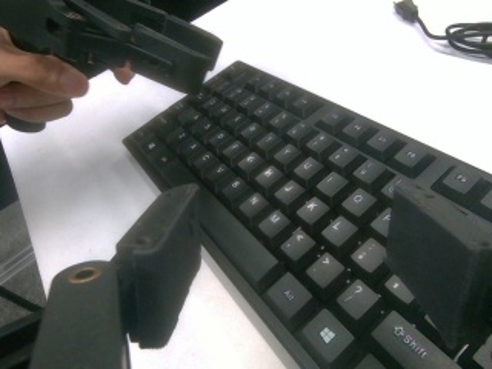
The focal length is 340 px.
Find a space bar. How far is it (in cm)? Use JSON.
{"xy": [259, 266], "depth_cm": 16.4}
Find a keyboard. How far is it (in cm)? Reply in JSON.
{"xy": [297, 165], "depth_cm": 20.3}
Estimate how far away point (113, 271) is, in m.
0.065
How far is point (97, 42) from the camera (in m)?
0.167
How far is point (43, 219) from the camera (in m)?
0.262
